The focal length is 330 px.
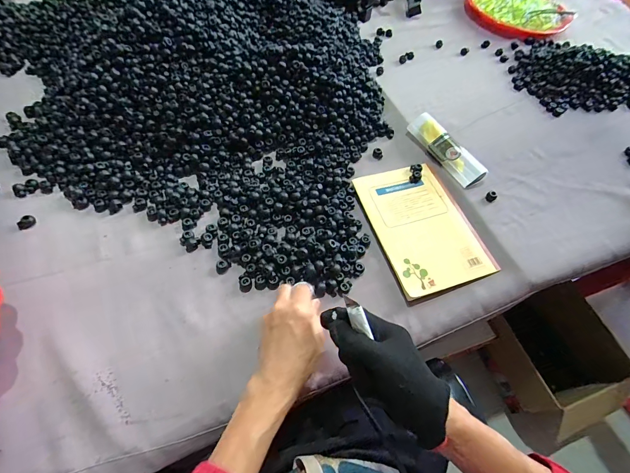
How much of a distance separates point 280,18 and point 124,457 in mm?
756

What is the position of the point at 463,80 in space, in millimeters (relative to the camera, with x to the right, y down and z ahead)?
(312, -326, 677)

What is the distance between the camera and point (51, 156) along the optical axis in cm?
50.7

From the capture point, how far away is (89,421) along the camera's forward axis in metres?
0.349

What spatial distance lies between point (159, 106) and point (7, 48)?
39.7cm

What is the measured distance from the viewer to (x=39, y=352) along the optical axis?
0.384m

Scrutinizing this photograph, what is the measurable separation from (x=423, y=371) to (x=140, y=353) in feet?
1.014

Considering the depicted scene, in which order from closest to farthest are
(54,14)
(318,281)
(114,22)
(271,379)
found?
(271,379) → (318,281) → (114,22) → (54,14)

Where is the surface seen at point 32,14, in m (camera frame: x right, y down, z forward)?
(-0.578, -0.455, 0.681)

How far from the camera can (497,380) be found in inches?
34.21

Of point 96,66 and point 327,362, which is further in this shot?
point 96,66

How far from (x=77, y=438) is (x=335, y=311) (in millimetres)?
282

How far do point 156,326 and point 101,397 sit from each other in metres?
0.083

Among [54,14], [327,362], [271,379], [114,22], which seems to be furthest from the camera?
[54,14]

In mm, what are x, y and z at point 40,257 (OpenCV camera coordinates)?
(-355, 26, 444)

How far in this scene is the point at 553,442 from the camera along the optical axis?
2.584 feet

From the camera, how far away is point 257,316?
0.418 m

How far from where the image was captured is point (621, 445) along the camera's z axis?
0.836m

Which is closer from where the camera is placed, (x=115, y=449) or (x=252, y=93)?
(x=115, y=449)

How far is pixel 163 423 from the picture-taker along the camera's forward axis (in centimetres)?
35.5

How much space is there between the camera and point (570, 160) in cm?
57.0

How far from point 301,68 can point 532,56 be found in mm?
543

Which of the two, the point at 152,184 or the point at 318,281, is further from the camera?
the point at 152,184
